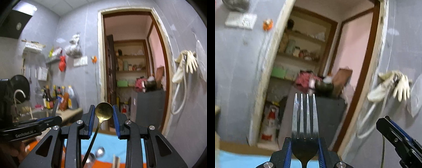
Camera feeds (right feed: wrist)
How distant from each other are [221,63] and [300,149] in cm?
70.2

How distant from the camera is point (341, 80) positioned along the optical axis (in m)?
1.485

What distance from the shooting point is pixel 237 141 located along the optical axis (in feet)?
2.042

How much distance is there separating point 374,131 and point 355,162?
1.061ft

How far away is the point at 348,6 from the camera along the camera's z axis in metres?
1.788

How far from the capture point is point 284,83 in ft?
6.390

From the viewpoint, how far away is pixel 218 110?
54.0cm

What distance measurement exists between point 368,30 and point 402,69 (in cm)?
70.8

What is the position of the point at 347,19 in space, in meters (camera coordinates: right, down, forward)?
(0.487, -1.056, 1.812)

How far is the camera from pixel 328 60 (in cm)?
207.3

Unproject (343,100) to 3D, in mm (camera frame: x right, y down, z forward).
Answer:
(261, 172, 1324)

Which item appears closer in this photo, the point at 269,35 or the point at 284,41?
the point at 269,35

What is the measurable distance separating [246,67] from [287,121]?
937 mm

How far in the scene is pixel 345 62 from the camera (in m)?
1.657

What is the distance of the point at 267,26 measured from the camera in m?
0.600

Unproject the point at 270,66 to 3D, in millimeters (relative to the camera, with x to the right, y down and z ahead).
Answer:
(-268, -109, 681)

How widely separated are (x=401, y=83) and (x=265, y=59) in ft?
2.689

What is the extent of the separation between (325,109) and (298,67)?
107.3cm

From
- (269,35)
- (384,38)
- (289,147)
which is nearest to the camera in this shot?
(289,147)

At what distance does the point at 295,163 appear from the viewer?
1.087 feet

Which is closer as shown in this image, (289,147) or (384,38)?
(289,147)

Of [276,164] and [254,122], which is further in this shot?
[254,122]

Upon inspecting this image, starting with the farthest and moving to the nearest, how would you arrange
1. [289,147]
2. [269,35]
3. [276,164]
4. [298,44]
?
[298,44], [269,35], [289,147], [276,164]
